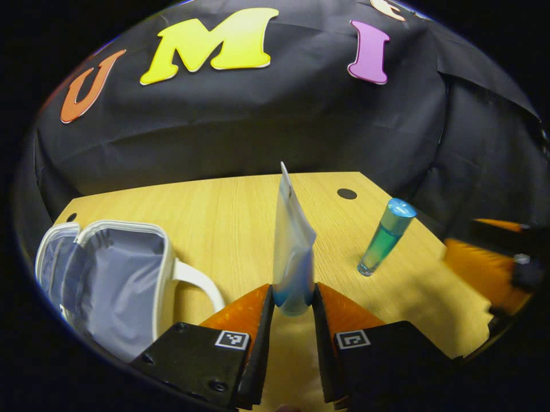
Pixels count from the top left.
depth reading for pixel (283, 278)	107 millimeters.
depth reading for pixel (184, 274)	199 millimeters.
depth reading for pixel (167, 126)	353 millimeters.
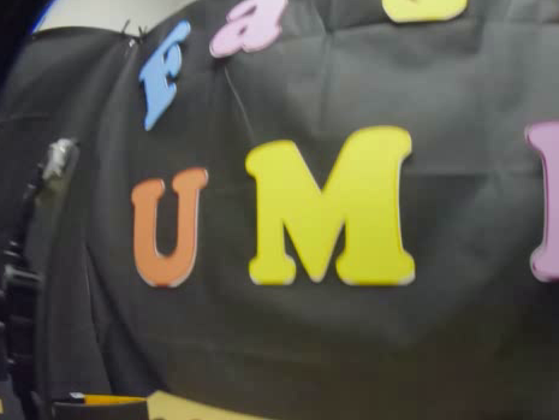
depth reading for pixel (474, 190)	632 millimeters.
depth reading for pixel (230, 171)	870 millimeters.
depth reading for pixel (493, 410)	581 millimeters.
